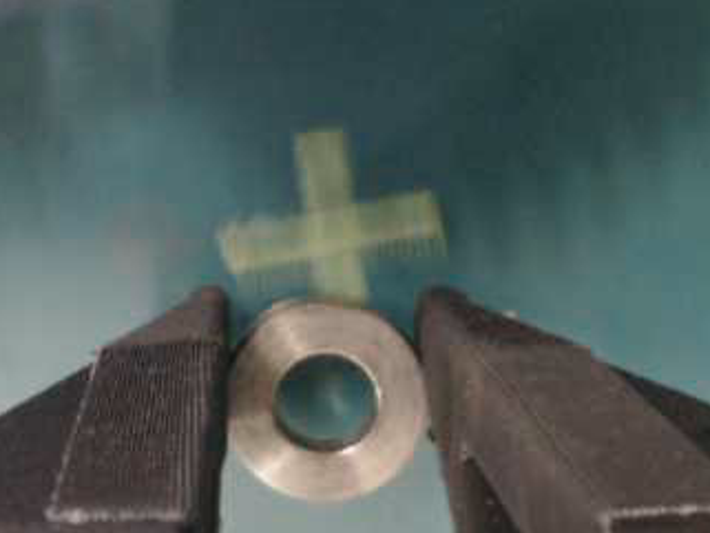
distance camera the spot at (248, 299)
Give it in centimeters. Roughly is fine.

18 centimeters

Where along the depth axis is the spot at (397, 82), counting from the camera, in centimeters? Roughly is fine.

18 centimeters

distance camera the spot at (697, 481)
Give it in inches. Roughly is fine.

4 inches

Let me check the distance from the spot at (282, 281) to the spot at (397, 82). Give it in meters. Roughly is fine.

0.03 meters

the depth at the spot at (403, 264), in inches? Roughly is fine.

7 inches

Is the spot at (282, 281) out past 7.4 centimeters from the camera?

yes

